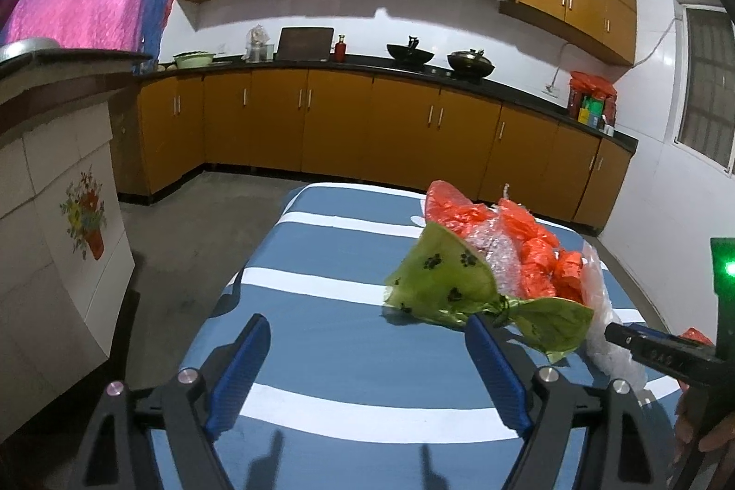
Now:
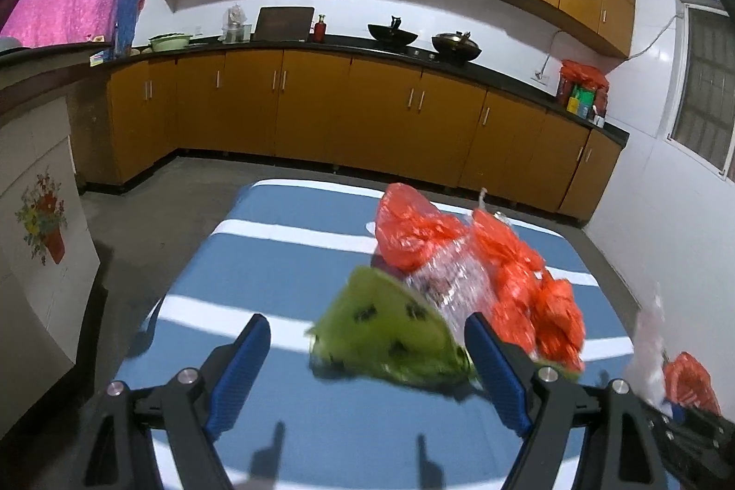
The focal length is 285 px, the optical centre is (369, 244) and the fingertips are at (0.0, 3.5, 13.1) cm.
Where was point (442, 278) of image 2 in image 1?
[481, 246]
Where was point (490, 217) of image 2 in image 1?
[513, 204]
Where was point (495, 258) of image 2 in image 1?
[520, 234]
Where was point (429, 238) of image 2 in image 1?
[467, 220]
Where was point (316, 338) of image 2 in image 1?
[394, 286]
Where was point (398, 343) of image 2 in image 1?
[454, 289]
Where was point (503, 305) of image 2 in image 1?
[528, 266]
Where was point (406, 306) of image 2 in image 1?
[462, 256]
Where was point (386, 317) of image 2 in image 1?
[447, 266]
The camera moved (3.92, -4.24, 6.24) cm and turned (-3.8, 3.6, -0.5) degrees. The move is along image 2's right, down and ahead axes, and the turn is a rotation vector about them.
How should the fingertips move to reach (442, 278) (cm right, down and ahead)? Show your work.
Match in image 1: (481, 246)
Lens distortion: small
Corrected for the turn = (481, 246) rotated by (3.8, -3.6, 0.5) degrees = (461, 228)
Parallax in y = 228 - 278 = -50 px
Pixels from centre = 228 - 244 = -16 px
Depth = (focal length · move down - pixels from centre · move ahead) / parallax = (285 · (-4.24) - (-16) · 6.24) / (-50) = (-1208.4 - (-99.84)) / (-50) = -1108.56 / (-50) = 22.2 cm
Right of the camera ≈ 5.9 cm
Down from the camera ≈ 2.7 cm
From the fingertips = (right, down, depth) - fingertips = (5.9, 2.7, 22.2) - (0.0, 3.5, 13.1) = (5.9, -0.8, 9.1) cm
Would closing now pinch that exact spot? no
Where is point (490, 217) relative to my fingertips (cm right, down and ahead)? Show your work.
Match in image 1: (513, 204)
Lens distortion: too large to triangulate
Estimated depth ≈ 25.3 cm
Right of the camera ≈ 11.5 cm
Down from the camera ≈ -2.6 cm
From the fingertips = (right, down, depth) - fingertips = (11.5, -2.6, 25.3) - (0.0, 3.5, 13.1) = (11.5, -6.1, 12.2) cm
Would closing now pinch that exact spot? no
